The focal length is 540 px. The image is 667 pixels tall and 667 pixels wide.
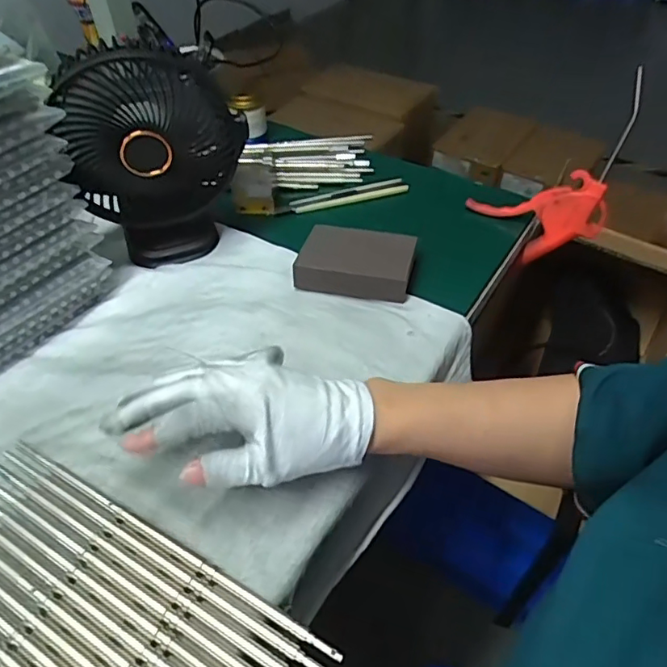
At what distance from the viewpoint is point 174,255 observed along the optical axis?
523 mm

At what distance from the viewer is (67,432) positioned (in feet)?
1.288

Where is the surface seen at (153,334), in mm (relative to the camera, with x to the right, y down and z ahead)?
(-152, 1, 454)

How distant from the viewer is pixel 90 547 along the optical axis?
0.327 m

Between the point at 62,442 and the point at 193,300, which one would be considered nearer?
the point at 62,442

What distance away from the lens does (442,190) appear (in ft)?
1.903

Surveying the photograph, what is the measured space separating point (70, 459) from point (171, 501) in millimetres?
86

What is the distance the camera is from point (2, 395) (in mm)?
416

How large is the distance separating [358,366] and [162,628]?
8.58 inches

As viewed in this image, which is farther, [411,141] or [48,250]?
[411,141]

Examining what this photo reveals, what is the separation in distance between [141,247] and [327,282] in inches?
7.34

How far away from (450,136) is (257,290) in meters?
0.956

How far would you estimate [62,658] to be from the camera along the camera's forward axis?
28.7 centimetres

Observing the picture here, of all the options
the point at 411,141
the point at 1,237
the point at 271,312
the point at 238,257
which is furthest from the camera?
the point at 411,141

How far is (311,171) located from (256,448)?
39.1 cm

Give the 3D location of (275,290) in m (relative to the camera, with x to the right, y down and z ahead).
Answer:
(-0.052, -0.039, 0.483)

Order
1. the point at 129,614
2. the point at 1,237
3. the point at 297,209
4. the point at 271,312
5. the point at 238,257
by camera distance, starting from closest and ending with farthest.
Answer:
1. the point at 129,614
2. the point at 1,237
3. the point at 271,312
4. the point at 238,257
5. the point at 297,209

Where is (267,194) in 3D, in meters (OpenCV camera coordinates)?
(-0.069, -0.145, 0.564)

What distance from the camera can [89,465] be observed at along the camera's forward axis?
372 mm

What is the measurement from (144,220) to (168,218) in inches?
0.82

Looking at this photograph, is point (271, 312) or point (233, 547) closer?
point (233, 547)

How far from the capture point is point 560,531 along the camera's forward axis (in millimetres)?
594

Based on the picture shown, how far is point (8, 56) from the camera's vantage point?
329mm
